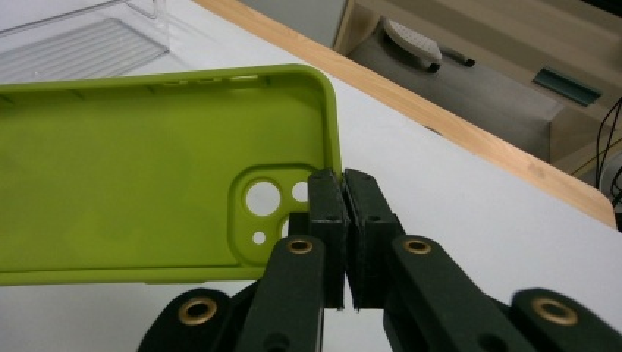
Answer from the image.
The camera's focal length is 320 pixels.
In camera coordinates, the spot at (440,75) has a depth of 177.8 cm.
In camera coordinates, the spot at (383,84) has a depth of 47.4 cm.
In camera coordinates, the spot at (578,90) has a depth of 115.1 cm.
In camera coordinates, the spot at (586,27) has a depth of 103.8 cm.
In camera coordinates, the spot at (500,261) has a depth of 29.1 cm.
